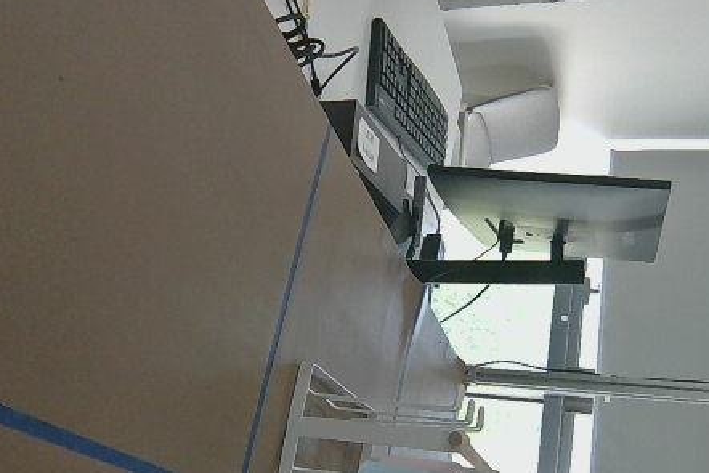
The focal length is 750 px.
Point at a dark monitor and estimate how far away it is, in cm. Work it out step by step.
Location: (605, 215)
Edges: (449, 208), (661, 221)
Apparent size = √((661 - 449)² + (221 - 208)²) = 212 px
Real size ≈ 31.2 cm
Depth = focal length · real size / apparent size = 750 · 31.2 / 212 = 110.4 cm
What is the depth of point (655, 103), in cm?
253.3
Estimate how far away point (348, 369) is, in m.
0.879
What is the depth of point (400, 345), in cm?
105.7
